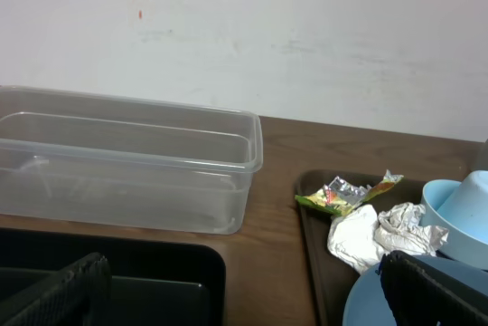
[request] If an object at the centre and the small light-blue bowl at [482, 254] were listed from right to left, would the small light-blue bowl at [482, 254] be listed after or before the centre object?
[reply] before
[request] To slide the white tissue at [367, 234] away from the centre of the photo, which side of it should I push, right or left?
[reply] left
